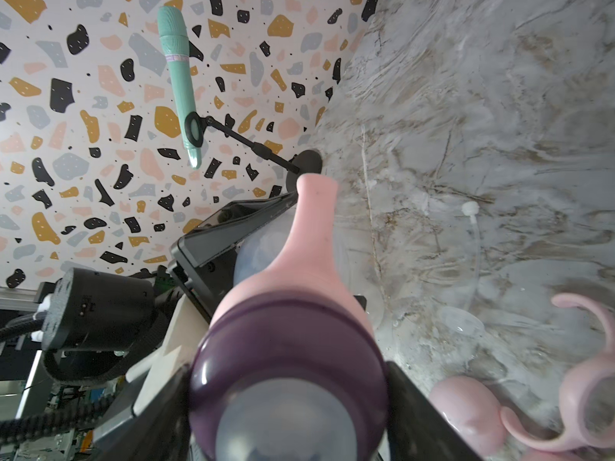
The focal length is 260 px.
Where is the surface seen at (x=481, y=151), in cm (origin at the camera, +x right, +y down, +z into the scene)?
(23.1, -10.0, 36.5)

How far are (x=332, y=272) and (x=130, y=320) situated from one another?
0.566 feet

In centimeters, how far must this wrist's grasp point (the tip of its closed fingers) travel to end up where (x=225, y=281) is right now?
9.9

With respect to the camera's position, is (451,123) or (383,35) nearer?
(451,123)

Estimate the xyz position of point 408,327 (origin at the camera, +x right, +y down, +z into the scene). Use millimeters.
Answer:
(139, 126, 372)

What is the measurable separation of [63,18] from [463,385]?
784 millimetres

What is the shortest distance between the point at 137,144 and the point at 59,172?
16.1 cm

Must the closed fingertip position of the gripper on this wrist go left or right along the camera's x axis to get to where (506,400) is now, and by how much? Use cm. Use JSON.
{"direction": "right", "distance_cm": 21.2}

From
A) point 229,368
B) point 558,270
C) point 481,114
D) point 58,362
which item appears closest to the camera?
point 229,368

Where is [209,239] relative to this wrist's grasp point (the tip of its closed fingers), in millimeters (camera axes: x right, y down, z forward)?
(-57, -45, 67)

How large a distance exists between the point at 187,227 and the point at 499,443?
69.4cm

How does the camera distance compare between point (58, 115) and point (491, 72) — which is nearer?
point (491, 72)

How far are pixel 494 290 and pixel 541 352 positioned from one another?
6.5 centimetres

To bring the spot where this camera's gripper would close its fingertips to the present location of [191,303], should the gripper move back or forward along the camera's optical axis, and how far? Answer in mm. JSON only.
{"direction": "forward", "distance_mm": 86}

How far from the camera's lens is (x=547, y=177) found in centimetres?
30.8

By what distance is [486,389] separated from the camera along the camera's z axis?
29.1cm

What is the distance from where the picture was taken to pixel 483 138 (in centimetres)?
36.7

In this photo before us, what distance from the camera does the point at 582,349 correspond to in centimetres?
25.9

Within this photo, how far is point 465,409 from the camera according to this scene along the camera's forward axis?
269 millimetres

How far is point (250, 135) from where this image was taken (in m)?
0.661

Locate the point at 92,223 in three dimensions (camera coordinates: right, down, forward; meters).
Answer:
(-0.506, -0.016, 0.566)

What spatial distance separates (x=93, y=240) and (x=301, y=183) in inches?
26.62

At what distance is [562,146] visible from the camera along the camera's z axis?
12.05 inches

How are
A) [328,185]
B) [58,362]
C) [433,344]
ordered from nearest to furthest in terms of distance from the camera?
[328,185] < [58,362] < [433,344]

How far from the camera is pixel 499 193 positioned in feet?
1.108

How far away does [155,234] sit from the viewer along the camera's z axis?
649mm

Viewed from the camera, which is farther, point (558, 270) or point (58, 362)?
point (558, 270)
